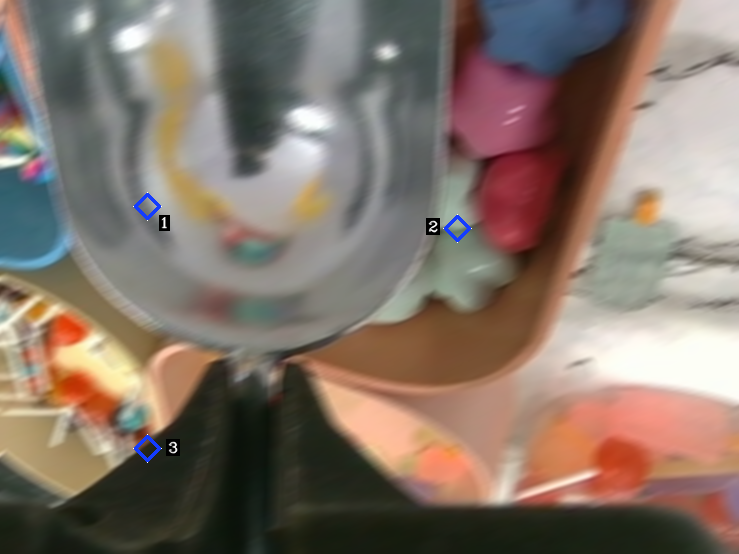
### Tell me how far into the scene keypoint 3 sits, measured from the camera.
roughly 94 millimetres

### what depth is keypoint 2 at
roughly 155 millimetres

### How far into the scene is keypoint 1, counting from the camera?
roughly 98 millimetres

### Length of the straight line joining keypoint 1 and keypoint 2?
roughly 75 millimetres

